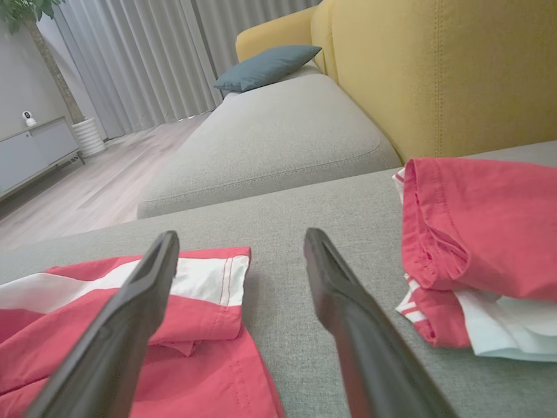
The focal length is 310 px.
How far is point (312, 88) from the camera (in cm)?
111.2
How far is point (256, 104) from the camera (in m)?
1.106
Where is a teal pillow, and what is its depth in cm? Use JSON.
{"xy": [263, 70], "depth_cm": 156.6}
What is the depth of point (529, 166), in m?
0.216
